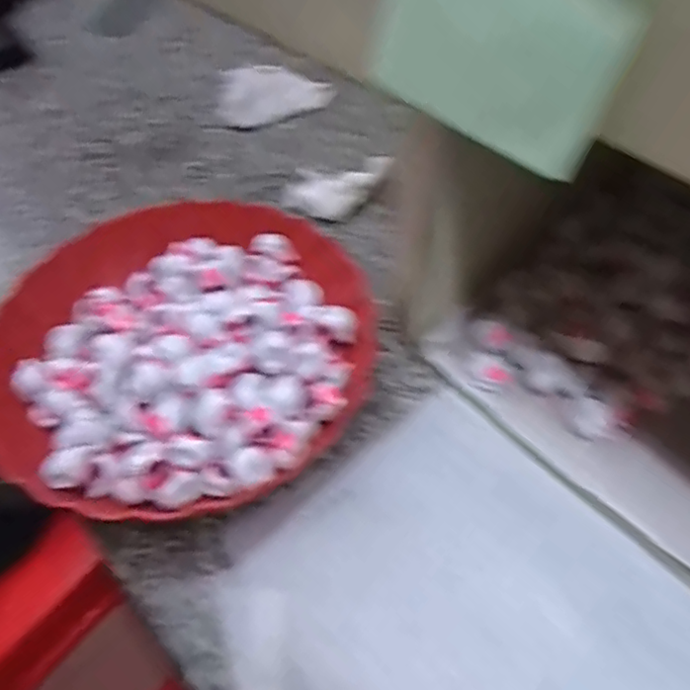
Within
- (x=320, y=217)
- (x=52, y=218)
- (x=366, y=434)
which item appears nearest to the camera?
(x=366, y=434)

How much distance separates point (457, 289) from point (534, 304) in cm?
5.3

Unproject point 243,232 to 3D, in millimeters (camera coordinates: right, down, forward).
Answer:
(-77, -86, 467)

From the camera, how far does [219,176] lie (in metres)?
0.56

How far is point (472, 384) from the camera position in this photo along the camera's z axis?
1.242ft

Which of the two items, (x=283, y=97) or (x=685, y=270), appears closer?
(x=685, y=270)

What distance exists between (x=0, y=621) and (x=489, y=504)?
1.688 feet

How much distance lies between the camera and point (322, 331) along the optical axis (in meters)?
0.41

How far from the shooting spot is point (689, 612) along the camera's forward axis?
12.65 inches

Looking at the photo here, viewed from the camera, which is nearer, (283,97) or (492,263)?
(492,263)

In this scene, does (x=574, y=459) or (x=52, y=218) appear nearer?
(x=574, y=459)

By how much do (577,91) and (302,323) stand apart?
23.7 centimetres

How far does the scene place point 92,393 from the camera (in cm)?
35.7

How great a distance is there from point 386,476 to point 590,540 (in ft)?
0.40

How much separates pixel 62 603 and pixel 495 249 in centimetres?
53.2

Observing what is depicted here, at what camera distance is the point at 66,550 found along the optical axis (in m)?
0.62

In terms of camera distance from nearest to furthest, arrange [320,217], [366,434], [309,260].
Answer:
[366,434]
[309,260]
[320,217]

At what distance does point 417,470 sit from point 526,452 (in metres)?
0.07

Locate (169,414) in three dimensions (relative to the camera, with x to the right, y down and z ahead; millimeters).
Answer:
(-104, 41, 361)

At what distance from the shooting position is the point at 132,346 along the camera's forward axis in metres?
0.39

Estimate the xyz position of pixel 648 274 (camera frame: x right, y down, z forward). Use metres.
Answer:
(0.204, -0.047, 0.411)

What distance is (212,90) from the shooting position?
25.84 inches

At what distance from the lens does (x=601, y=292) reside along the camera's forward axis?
1.353 feet
